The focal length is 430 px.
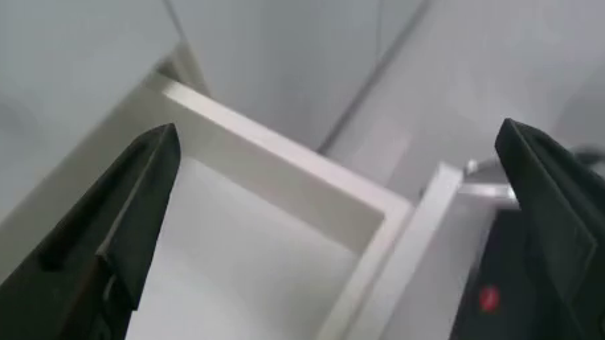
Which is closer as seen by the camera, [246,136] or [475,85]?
[246,136]

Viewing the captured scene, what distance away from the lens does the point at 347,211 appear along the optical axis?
35.6 centimetres

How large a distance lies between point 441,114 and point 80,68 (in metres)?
0.82

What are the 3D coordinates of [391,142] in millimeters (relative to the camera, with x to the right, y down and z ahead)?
(190, -61, 937)

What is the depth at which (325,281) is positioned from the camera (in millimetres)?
428

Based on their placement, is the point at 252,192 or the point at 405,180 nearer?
the point at 252,192

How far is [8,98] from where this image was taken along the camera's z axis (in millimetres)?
267

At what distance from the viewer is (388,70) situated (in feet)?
3.40

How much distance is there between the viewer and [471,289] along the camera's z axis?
55.6cm

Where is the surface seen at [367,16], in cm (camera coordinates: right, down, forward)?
(11.4, -27.3, 76.1)

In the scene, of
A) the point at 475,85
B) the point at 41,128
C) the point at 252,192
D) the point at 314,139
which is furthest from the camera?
the point at 475,85

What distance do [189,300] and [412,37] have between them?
89.1cm

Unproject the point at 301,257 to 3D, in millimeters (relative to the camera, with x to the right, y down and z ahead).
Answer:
(-2, 89, 446)

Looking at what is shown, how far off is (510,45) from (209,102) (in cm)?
94.4

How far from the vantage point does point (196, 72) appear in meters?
0.42

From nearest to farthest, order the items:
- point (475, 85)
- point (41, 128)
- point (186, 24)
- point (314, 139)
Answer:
point (41, 128)
point (186, 24)
point (314, 139)
point (475, 85)

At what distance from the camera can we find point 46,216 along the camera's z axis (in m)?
0.49

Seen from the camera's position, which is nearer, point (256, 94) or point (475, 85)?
point (256, 94)

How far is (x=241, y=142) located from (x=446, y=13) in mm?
955

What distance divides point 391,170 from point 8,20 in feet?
2.46

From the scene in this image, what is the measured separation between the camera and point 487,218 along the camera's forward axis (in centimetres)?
61.0

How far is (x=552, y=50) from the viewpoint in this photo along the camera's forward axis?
105.5cm

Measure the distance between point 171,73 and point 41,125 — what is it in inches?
5.15
